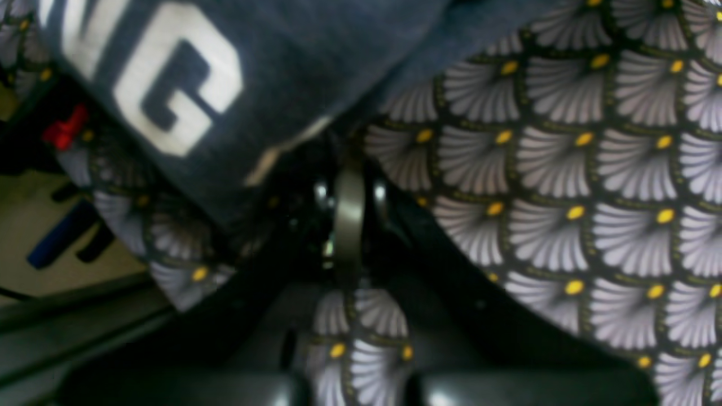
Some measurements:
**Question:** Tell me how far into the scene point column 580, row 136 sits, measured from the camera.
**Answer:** Roughly 11.0cm.

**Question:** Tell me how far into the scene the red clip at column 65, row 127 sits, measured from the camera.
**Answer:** Roughly 12.1cm.

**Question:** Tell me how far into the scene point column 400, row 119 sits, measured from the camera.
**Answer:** Roughly 11.6cm.

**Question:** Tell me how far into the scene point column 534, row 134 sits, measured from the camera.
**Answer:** Roughly 11.2cm.

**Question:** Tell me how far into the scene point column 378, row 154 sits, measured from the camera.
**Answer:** Roughly 11.7cm.

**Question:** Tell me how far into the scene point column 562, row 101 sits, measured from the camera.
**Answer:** Roughly 11.1cm.

